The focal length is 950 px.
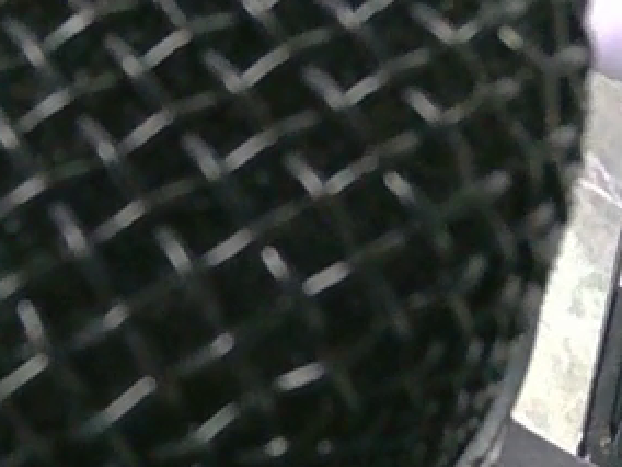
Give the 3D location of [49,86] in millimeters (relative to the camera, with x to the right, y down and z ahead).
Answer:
(-16, -9, 56)

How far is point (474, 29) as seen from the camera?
0.197ft

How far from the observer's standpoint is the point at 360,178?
5.7 cm

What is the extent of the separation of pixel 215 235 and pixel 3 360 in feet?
0.047

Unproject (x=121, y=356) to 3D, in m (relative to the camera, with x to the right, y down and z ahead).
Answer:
(-0.011, 0.007, 0.054)

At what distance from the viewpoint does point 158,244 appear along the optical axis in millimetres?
56

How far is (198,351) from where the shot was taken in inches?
2.16

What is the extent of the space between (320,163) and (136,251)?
0.012 meters

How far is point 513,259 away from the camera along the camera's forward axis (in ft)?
0.202

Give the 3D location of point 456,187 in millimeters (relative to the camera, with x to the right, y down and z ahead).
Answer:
(9, -3, 59)

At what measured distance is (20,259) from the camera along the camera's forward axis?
55 millimetres

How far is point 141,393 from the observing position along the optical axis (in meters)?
0.054

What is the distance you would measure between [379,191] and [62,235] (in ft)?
0.063

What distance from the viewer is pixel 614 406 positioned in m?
0.566

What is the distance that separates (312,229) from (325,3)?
0.014 meters

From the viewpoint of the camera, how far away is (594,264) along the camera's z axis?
0.645 metres
